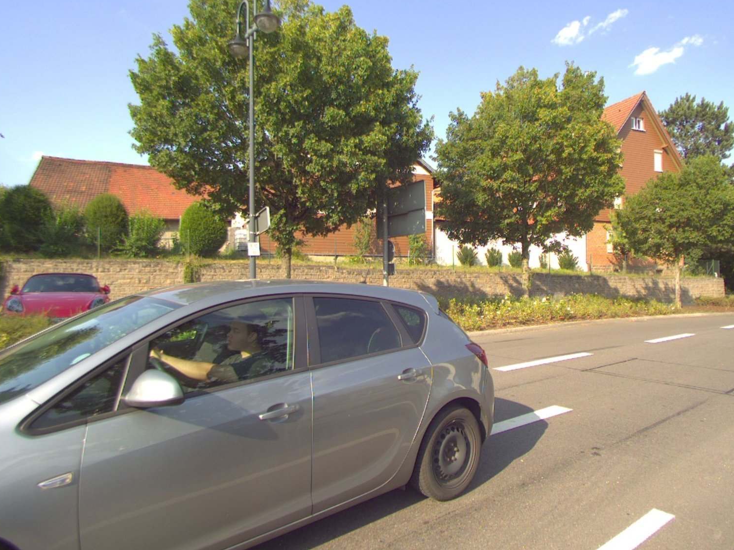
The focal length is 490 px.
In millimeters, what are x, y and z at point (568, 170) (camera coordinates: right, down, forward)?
(6665, -3311, 15752)

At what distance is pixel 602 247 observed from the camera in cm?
3298

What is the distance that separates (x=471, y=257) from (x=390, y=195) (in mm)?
16816

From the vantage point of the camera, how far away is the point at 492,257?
29319 millimetres

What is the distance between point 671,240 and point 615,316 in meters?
7.24

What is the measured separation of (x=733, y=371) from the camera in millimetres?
7703

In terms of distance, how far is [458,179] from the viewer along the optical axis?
769 inches

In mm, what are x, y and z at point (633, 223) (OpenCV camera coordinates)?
(12878, -2394, 22890)

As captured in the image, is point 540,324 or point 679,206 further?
point 679,206

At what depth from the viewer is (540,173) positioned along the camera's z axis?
1862cm

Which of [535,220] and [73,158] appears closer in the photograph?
[535,220]

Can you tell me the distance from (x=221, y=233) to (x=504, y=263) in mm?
17497

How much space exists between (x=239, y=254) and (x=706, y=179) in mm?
22012

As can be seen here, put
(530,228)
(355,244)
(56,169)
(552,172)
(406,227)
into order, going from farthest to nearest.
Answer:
1. (56,169)
2. (355,244)
3. (530,228)
4. (552,172)
5. (406,227)

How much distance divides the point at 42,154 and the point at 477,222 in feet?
125

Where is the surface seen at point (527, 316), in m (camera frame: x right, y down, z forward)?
(4.98, 1.24, 14.83)

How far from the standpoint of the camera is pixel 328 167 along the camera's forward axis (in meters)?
10.7

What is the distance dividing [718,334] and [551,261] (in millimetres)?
19408

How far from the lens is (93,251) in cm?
2078

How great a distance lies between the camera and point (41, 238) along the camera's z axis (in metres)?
19.6

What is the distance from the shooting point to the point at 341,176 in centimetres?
1125

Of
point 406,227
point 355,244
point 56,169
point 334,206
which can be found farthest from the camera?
point 56,169

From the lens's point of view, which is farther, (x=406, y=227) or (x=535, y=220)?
(x=535, y=220)
